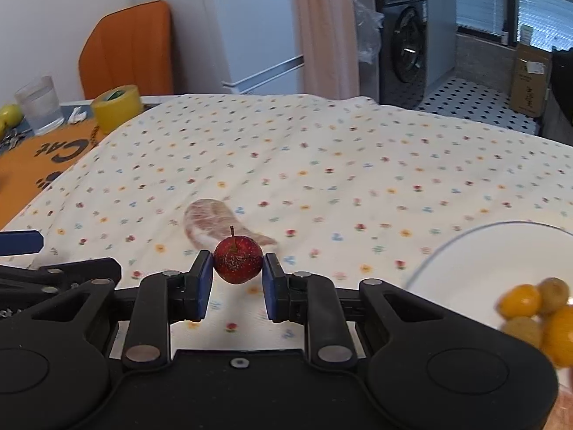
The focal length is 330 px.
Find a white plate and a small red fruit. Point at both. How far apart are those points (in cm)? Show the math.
White plate: at (484, 262), depth ~ 15.5 cm
Small red fruit: at (236, 254), depth ~ 13.7 cm
Gap in the image plane ~ 15.3 cm
Depth gap = 15.5 - 13.7 = 1.8 cm
Distance = sqrt(gap in the image plane**2 + depth gap**2) = sqrt(15.3**2 + 1.8**2) = 15.4 cm
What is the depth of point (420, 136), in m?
0.316
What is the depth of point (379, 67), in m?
1.366
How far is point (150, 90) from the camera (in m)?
0.982
